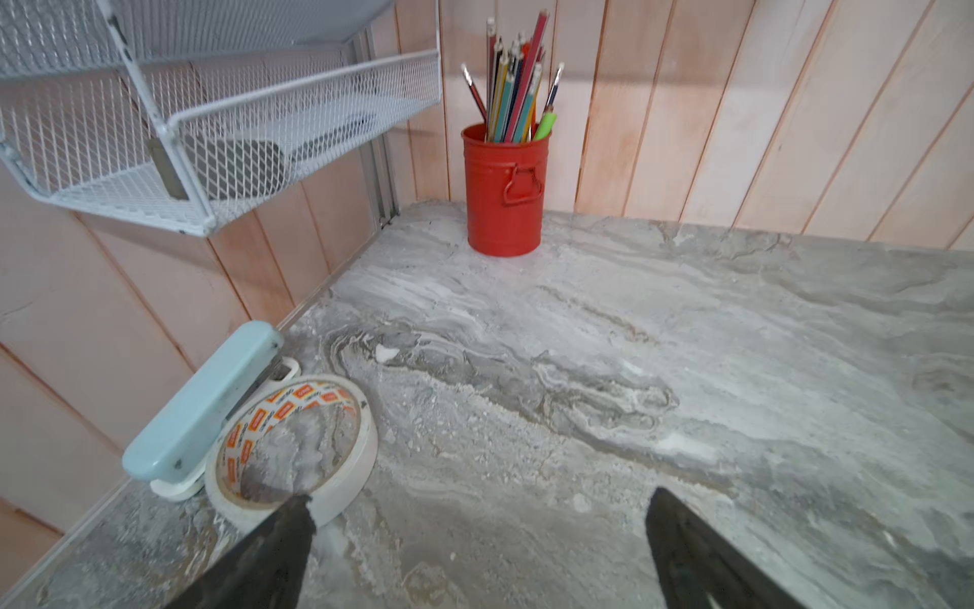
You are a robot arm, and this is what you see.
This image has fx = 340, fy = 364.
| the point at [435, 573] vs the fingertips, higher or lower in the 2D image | Lower. |
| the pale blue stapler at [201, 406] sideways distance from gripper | Left 16.7 centimeters. |
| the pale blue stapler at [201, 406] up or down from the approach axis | Down. |
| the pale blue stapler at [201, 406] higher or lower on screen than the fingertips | Higher. |
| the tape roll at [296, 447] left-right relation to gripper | Left. |
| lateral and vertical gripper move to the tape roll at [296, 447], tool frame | Left 11.9 centimeters, down 8.7 centimeters. |
